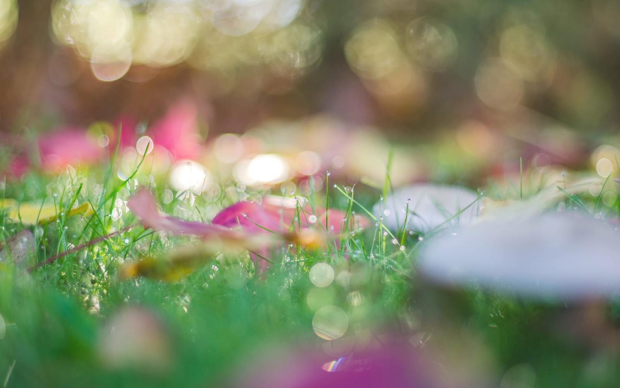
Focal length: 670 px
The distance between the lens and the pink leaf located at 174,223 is 11.1 inches.
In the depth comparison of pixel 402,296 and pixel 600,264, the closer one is pixel 600,264.
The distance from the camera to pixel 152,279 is 11.8 inches.
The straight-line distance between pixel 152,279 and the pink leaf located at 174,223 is 1.4 inches.
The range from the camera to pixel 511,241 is 9.7 inches.
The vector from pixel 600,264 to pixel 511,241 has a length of 1.2 inches.
